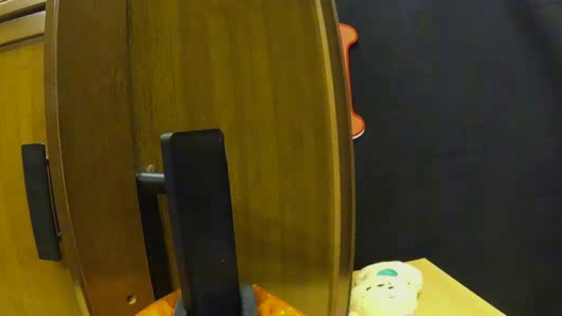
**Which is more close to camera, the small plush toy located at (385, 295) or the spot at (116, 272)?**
the spot at (116, 272)

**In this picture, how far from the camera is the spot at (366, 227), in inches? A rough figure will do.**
35 in

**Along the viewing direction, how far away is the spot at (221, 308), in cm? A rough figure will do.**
13 cm

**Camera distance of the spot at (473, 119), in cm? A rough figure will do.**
86 cm

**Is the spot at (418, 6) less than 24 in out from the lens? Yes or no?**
no

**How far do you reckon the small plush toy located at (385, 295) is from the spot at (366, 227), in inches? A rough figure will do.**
13 in

